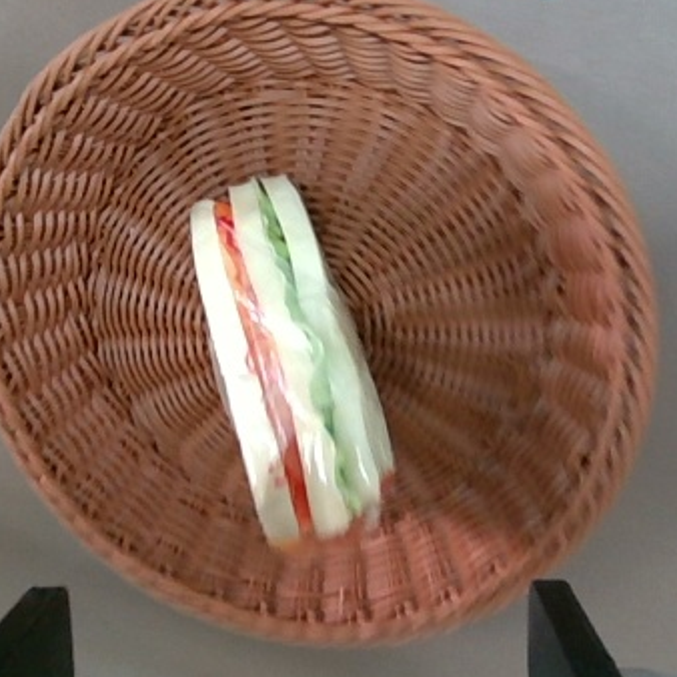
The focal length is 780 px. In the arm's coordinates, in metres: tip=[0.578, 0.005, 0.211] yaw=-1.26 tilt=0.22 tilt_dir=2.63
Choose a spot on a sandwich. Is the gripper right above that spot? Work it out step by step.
Sandwich: at (287, 369)
Spot straight below the gripper: (394, 289)
Error right in the image ≈ -0.032 m
Error up in the image ≈ -0.010 m
Image right, in the arm's axes = (cos(yaw), sin(yaw)) = (cos(-1.26), sin(-1.26)) = (0.306, -0.952)
Image up, in the arm's axes = (-sin(yaw), cos(yaw)) = (0.952, 0.306)
Move = error right · image right + error up · image up = -0.032 · (0.306, -0.952) + (-0.010) · (0.952, 0.306) = (-0.019, 0.027) m
New position = tip + move = (0.578, 0.005) + (-0.019, 0.027) = (0.559, 0.032) m
Length of the move = √((-0.019)² + 0.027²) = 0.033 m
Lined up (within 0.02 m)? 0.033 ≥ 0.02, so no
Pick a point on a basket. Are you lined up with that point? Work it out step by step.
Basket: at (507, 119)
Spot straight below the gripper: (394, 289)
Error right in the image ≈ 0.046 m
Error up in the image ≈ 0.078 m
Image right, in the arm's axes = (cos(yaw), sin(yaw)) = (cos(-1.26), sin(-1.26)) = (0.306, -0.952)
Image up, in the arm's axes = (-sin(yaw), cos(yaw)) = (0.952, 0.306)
Move = error right · image right + error up · image up = 0.046 · (0.306, -0.952) + 0.078 · (0.952, 0.306) = (0.088, -0.020) m
New position = tip + move = (0.578, 0.005) + (0.088, -0.020) = (0.666, -0.015) m
Length of the move = √(0.088² + (-0.020)²) = 0.090 m
Lined up (within 0.02 m)? 0.090 ≥ 0.02, so no
